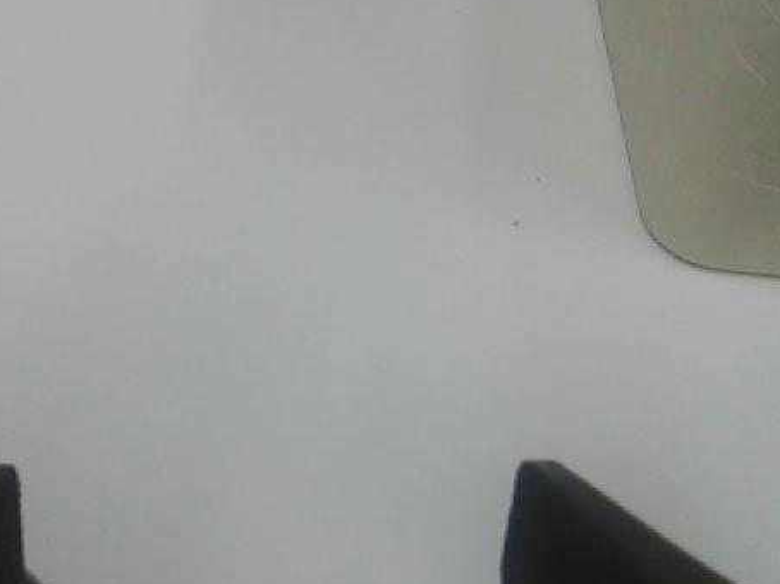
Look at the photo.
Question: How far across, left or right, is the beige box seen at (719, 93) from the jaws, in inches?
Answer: Around 7.6in right.

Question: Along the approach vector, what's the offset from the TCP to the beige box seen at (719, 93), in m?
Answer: 0.260m from the fingertips.

